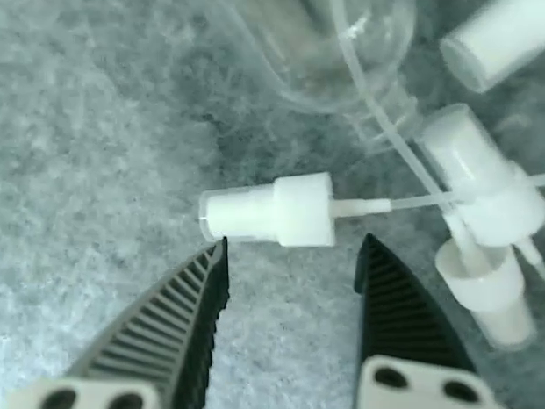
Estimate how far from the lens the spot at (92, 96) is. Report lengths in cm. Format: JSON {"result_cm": 13.7}
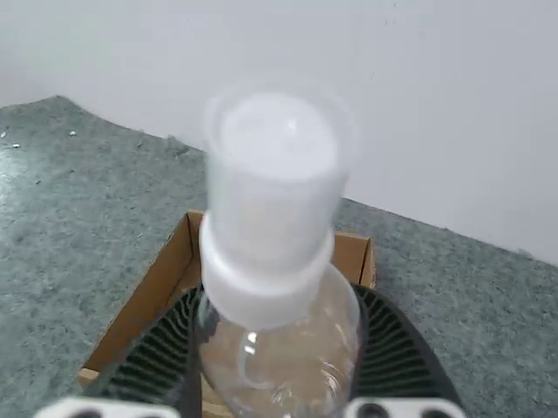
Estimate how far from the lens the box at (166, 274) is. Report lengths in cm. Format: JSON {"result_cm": 34.5}
